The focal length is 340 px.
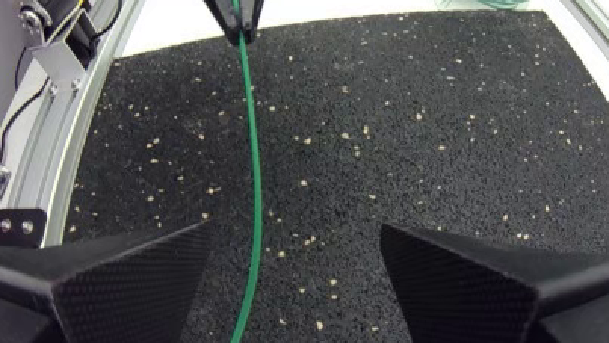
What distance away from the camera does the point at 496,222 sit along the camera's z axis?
23.6 centimetres

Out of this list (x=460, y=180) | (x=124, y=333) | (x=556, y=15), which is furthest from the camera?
(x=556, y=15)

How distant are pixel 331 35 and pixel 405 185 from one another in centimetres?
19.0

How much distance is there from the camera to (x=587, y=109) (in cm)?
27.2

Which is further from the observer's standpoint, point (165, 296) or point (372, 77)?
point (372, 77)

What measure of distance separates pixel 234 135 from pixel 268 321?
0.162 meters

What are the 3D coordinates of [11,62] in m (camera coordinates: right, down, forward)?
(-1.043, -0.355, 0.840)

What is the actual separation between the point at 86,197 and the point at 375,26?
1.166 ft

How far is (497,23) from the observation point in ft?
1.127

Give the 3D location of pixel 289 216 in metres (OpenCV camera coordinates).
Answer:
(-0.011, 0.035, 0.260)

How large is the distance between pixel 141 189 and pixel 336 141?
0.585ft

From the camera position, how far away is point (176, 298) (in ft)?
0.276

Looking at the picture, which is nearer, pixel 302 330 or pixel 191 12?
pixel 302 330

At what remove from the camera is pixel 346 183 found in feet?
0.878

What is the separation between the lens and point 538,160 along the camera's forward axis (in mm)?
255

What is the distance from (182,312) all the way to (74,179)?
29.2cm

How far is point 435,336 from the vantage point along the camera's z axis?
75mm

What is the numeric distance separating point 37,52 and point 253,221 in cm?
32.1

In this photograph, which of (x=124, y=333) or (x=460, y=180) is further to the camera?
(x=460, y=180)

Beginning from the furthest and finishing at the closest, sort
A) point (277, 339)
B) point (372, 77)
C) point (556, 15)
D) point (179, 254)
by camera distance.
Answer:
point (556, 15)
point (372, 77)
point (277, 339)
point (179, 254)

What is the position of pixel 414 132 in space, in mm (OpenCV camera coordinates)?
(95, -33, 283)

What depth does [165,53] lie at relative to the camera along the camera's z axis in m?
0.373

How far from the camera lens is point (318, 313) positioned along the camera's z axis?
8.76 inches
